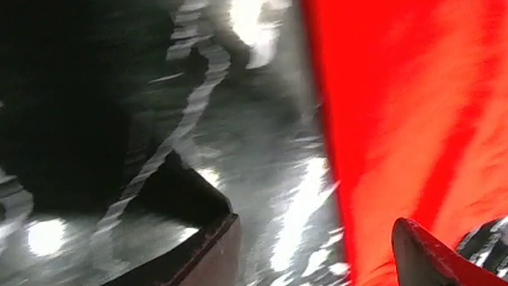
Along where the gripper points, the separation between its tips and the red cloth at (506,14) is sixty-two millimetres.
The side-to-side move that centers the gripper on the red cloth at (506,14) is sixty-four millimetres right.
